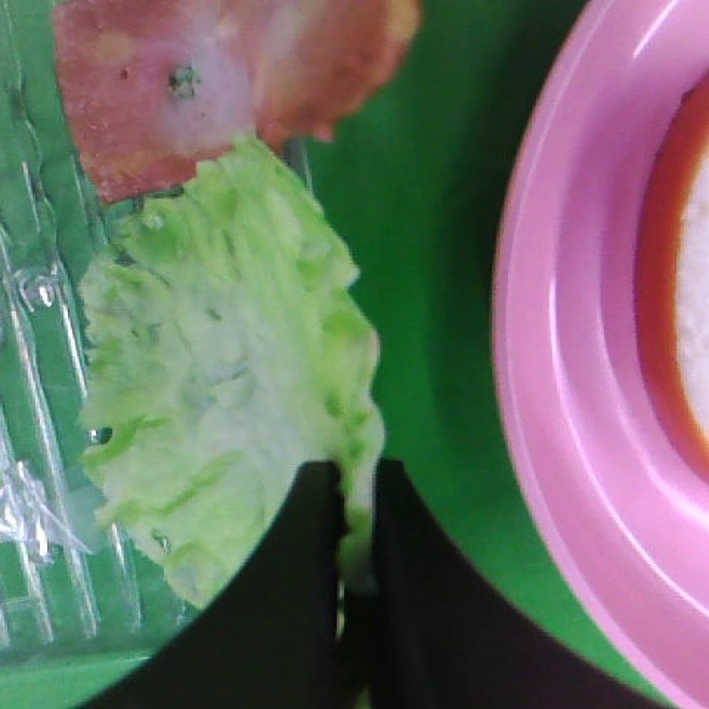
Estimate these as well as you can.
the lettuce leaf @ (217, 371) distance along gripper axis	0.029 metres
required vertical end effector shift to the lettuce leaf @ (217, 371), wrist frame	Up 0.013 metres
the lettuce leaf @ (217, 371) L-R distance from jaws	Left 0.025 metres
